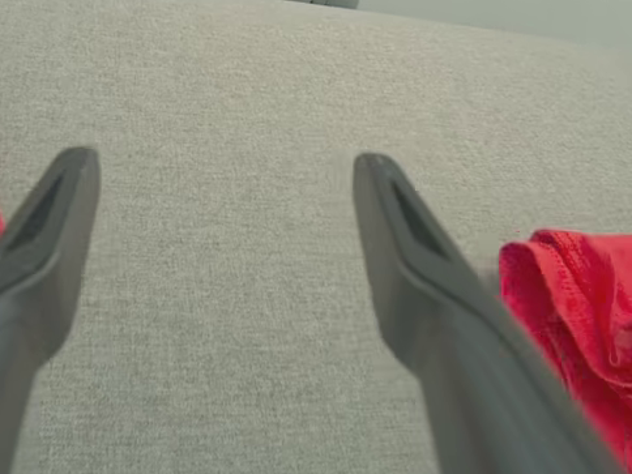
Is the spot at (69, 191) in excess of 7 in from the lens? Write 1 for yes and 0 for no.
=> 0
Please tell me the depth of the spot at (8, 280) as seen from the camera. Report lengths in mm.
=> I'd say 74 mm.
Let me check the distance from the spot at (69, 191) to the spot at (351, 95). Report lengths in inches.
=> Around 12.6 in, point to point.
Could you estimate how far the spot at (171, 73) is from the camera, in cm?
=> 35.4 cm, roughly.
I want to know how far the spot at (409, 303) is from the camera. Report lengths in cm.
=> Looks like 8.6 cm.
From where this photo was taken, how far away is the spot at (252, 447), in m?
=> About 0.233 m.
